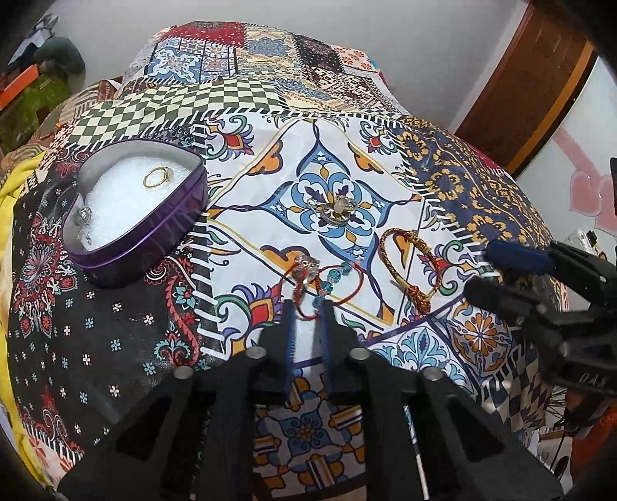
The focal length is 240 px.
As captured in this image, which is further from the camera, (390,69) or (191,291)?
(390,69)

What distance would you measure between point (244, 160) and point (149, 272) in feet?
0.365

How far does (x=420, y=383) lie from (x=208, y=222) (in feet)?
0.458

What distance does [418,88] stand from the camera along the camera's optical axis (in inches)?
55.62

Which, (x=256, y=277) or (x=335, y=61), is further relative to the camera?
(x=335, y=61)

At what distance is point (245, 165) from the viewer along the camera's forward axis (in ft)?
0.565

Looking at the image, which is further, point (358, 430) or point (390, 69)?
point (390, 69)

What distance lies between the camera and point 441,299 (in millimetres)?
151

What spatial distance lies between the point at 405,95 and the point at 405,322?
196.5 centimetres

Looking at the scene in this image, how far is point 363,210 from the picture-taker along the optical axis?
0.612ft

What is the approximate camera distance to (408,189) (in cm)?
21.6

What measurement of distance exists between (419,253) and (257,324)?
5.20 inches

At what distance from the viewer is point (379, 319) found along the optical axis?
13.2cm

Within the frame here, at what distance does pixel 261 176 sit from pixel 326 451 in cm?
18.0

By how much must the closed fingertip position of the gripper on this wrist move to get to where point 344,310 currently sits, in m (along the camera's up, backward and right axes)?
(-0.001, 0.000, 0.020)

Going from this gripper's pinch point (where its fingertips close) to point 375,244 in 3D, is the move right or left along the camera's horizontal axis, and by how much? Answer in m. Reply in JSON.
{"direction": "right", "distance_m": 0.048}

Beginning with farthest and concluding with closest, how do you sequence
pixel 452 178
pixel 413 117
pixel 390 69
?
pixel 390 69 → pixel 413 117 → pixel 452 178

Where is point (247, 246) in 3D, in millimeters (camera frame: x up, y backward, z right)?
(1, -137, -36)

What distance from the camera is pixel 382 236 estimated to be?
173 millimetres

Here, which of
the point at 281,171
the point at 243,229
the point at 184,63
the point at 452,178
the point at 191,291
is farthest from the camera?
the point at 184,63

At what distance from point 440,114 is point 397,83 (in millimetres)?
624

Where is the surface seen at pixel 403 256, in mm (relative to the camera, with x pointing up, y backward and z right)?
(-6, -168, 70)

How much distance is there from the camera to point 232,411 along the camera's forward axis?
0.166ft

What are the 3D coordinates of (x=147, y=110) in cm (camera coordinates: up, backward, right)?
(14.2, -17.0, -16.7)

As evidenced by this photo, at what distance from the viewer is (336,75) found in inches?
20.51

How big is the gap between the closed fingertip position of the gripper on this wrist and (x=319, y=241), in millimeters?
47

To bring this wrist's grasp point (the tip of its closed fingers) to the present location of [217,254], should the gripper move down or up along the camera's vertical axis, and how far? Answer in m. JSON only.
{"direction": "up", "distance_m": 0.031}
